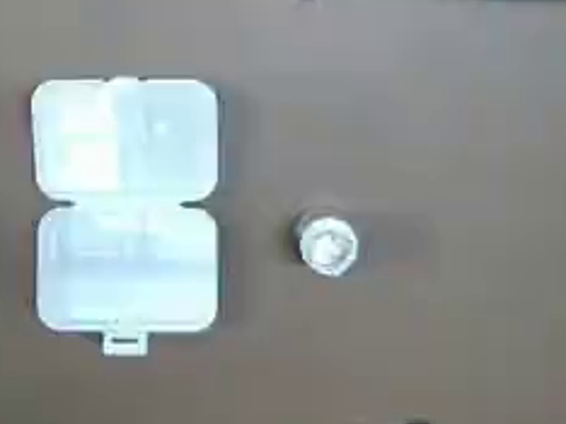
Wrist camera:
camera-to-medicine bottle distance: 539 mm
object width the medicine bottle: 38 mm
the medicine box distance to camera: 573 mm
